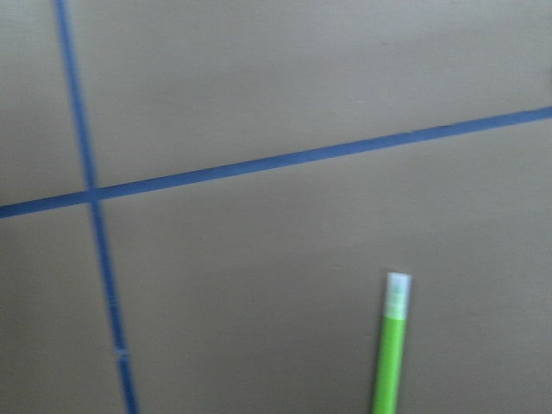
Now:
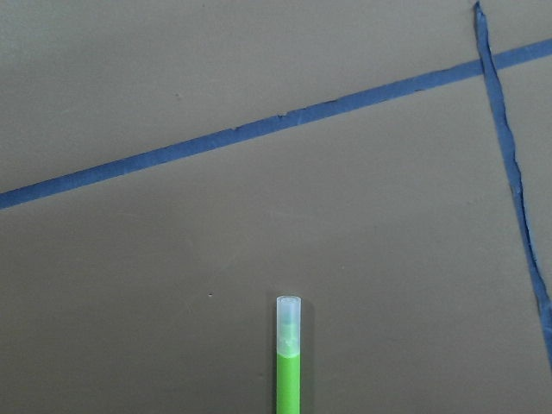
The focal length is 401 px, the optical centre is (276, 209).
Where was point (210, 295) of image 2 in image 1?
[337, 266]
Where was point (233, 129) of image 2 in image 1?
[369, 140]
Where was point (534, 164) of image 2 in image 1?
out of view
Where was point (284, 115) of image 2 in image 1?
[409, 133]
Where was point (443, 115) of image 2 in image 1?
[527, 144]
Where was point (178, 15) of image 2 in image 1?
[337, 51]
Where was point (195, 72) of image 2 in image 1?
[345, 95]
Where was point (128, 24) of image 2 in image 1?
[298, 54]
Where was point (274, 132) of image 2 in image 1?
[400, 145]
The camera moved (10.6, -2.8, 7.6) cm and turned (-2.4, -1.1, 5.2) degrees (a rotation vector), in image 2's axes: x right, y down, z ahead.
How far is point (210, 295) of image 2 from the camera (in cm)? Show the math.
In image 1: (337, 266)
Lens distortion: small
Corrected for the turn = (337, 266) rotated by (2.4, 1.1, -5.2) degrees = (349, 243)
Disparity in x = 349 - 210 = 139 px
Pixels from centre = 349 - 276 = 73 px
Depth = (focal length * move right - pixels from centre * move ahead) / disparity = (401 * 10.6 - 73 * 7.6) / 139 = (4250.6 - 554.8) / 139 = 3695.8 / 139 = 26.6 cm
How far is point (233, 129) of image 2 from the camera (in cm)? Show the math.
In image 1: (369, 140)
Lens distortion: small
Corrected for the turn = (369, 140) rotated by (2.4, 1.1, -5.2) degrees = (370, 114)
Disparity in x = 370 - 233 = 137 px
Pixels from centre = 370 - 276 = 94 px
Depth = (focal length * move right - pixels from centre * move ahead) / disparity = (401 * 10.6 - 94 * 7.6) / 137 = (4250.6 - 714.4) / 137 = 3536.2 / 137 = 25.8 cm
